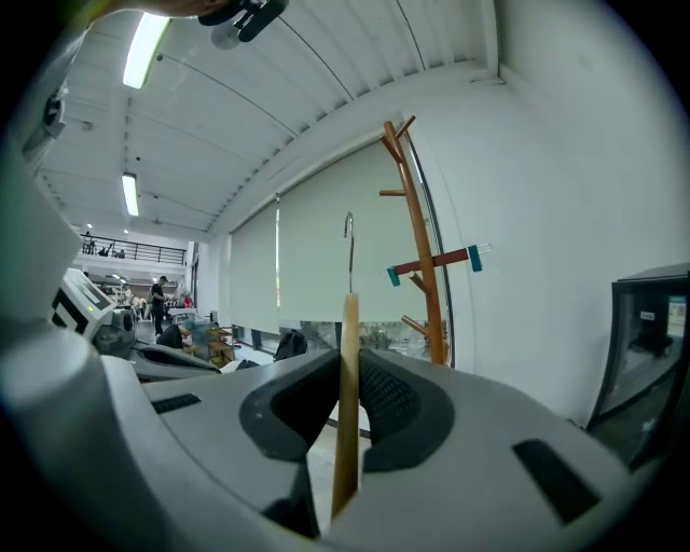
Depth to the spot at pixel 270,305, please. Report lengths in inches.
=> 78.3
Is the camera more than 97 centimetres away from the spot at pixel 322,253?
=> Yes
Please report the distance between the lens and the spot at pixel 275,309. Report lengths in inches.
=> 75.5
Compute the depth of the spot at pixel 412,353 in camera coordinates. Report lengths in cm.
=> 125.7
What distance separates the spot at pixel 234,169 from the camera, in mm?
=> 1765
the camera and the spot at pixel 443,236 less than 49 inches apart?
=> Yes
